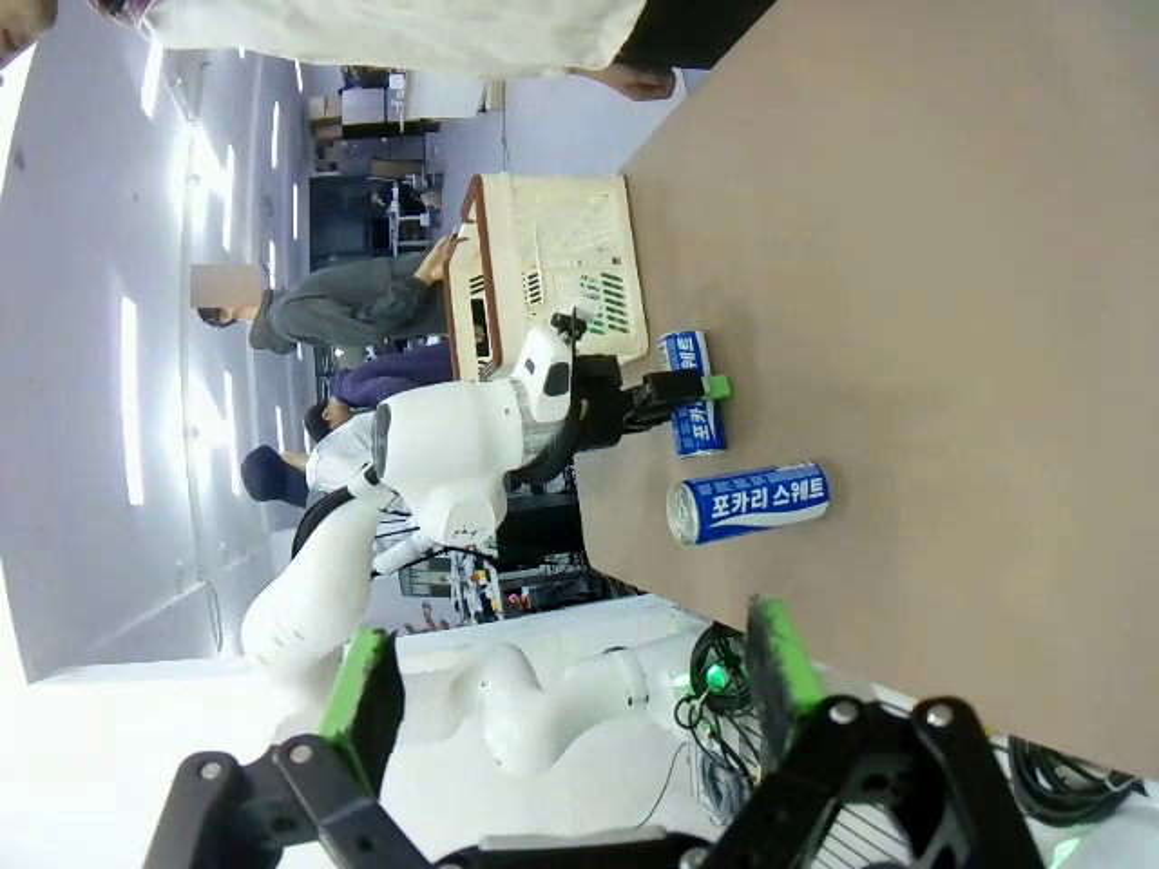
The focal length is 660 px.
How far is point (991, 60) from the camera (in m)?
0.290
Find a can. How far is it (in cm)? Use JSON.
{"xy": [730, 506], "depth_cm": 49.8}
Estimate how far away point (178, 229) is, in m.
3.540
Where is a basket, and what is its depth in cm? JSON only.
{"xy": [540, 248], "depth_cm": 79.0}
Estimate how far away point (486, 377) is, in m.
0.881
